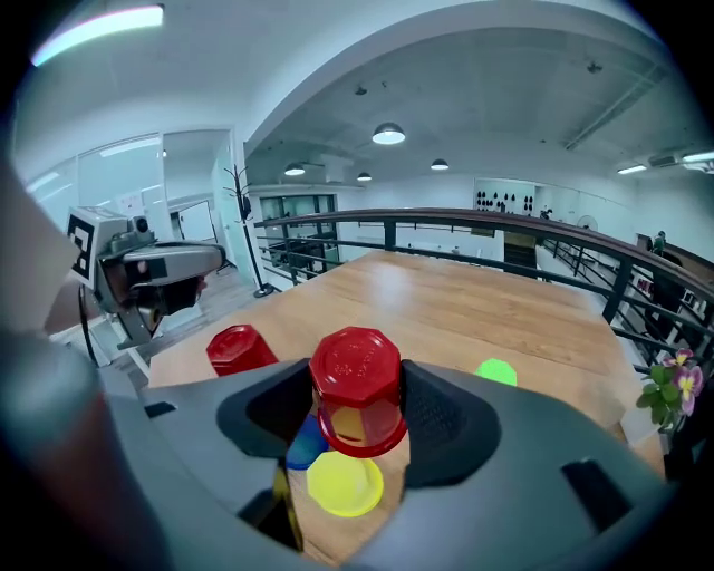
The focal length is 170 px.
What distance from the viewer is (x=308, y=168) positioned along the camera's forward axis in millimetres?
4758

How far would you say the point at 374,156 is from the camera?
5598 mm

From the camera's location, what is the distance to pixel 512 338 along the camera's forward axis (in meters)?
0.269

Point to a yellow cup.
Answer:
(343,486)

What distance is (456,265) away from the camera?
0.639 m

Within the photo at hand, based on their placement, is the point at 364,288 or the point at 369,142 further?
the point at 369,142

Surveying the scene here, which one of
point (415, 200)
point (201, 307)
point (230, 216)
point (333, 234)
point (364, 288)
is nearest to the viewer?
point (364, 288)

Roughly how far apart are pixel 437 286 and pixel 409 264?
0.203 metres

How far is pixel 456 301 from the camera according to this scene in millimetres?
412

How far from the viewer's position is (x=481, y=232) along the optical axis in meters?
4.860

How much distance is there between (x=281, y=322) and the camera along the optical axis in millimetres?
377

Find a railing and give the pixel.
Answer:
(526, 223)

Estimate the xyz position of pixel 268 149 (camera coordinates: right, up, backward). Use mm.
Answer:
(-2615, 3807, -3826)

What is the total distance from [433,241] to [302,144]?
5.438m

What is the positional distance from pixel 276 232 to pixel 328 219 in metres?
4.755

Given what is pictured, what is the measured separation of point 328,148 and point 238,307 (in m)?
5.414

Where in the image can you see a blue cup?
(300, 442)

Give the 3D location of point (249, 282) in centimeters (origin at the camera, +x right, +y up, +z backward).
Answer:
(-180.3, -2.5, -251.2)

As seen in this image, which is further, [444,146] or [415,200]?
[415,200]

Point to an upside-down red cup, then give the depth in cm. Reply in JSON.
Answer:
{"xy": [357, 387], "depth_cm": 7.0}

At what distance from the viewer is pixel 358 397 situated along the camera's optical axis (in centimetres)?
6.6
